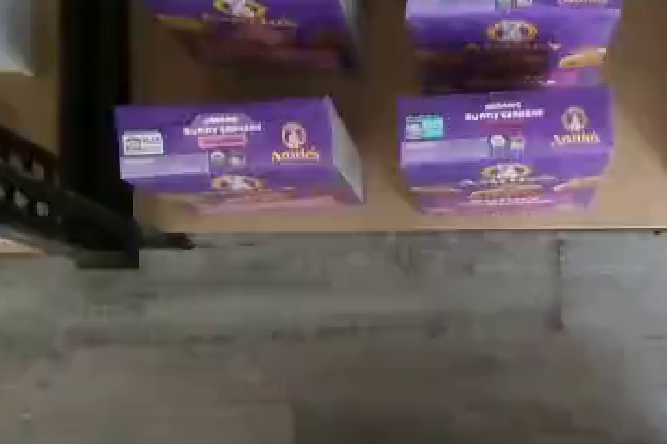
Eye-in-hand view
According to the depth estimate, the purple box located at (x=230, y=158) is 73 cm from the camera.
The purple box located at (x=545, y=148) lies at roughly 73 cm from the camera.
